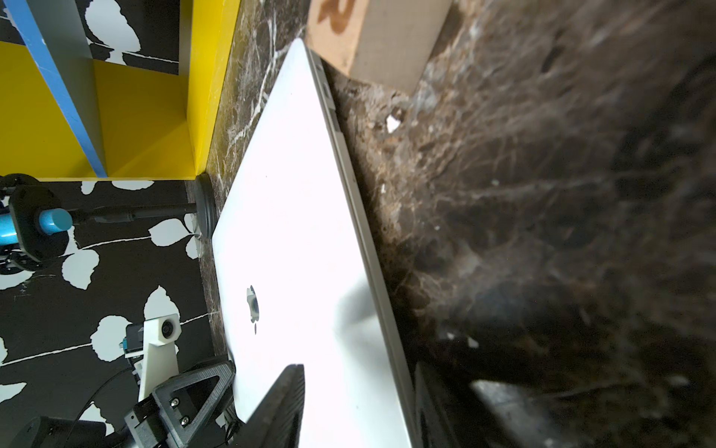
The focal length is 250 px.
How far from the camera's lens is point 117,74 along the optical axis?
0.42 meters

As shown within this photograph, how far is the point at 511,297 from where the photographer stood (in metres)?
0.07

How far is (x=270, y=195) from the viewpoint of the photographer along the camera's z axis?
0.602ft

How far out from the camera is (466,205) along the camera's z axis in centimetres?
7.8

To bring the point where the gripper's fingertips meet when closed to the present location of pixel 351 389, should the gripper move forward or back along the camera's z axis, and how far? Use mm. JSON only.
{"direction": "forward", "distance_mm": 30}

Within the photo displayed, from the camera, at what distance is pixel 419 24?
7.3 cm

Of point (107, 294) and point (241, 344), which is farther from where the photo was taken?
point (107, 294)

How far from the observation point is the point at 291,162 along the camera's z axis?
14.8 cm

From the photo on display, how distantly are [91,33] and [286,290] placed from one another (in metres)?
0.66

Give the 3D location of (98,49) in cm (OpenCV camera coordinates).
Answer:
(-50.3, -33.2, 49.2)

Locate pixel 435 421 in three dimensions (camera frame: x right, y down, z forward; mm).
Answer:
(22, 49, 69)

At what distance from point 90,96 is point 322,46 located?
1.495 feet

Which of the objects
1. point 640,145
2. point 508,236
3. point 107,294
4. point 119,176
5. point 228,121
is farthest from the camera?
point 107,294

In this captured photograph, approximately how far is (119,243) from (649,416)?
91.0 cm

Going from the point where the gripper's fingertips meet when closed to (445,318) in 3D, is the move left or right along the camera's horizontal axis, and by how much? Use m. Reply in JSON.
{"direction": "right", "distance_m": 0.032}

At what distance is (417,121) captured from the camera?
0.09m

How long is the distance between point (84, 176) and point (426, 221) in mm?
516

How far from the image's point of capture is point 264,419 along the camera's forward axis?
2.58 inches

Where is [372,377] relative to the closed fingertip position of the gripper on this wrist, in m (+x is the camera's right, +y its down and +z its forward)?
(0.008, 0.010, 0.016)

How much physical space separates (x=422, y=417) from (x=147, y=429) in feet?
0.99

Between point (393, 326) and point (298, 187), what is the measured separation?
8.7 centimetres

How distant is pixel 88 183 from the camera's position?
65.8 cm

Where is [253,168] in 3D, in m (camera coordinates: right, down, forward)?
(-0.085, -0.049, 0.212)

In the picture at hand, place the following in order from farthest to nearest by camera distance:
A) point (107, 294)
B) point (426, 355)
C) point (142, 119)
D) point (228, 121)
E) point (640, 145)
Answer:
point (107, 294) > point (142, 119) > point (228, 121) > point (426, 355) > point (640, 145)

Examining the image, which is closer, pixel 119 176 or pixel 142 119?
pixel 119 176

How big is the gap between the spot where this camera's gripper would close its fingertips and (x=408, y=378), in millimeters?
21

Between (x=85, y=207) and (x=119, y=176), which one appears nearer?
(x=119, y=176)
